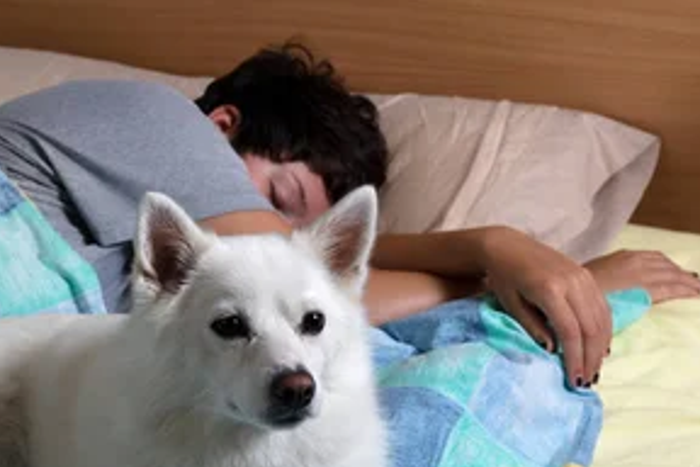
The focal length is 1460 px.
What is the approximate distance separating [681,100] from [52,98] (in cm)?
101

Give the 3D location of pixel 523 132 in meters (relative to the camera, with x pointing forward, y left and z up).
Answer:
(2.33, -0.27, 0.16)

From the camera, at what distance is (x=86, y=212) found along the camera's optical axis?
1.88 metres

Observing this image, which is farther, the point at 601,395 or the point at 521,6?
the point at 521,6

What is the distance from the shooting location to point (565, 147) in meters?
2.30

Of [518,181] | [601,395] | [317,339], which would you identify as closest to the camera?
[317,339]

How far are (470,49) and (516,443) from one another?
1.03 m

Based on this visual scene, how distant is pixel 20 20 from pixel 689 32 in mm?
1266

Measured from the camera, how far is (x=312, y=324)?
1308mm

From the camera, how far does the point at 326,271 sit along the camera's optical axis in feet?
4.54

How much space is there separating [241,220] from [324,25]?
81 cm

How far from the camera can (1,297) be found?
5.46ft

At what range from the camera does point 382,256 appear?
2006 mm

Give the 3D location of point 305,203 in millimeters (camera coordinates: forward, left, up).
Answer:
(2126, 66, 44)

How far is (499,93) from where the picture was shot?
2.48 m

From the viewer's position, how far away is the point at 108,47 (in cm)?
274

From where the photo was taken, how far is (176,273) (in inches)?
52.6

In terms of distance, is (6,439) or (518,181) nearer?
(6,439)

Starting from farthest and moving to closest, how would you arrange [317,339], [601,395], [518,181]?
1. [518,181]
2. [601,395]
3. [317,339]

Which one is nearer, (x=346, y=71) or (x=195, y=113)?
(x=195, y=113)

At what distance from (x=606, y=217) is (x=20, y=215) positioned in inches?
37.3

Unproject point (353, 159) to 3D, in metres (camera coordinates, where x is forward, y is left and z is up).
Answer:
(2.14, 0.00, 0.11)

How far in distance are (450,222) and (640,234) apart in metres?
0.33
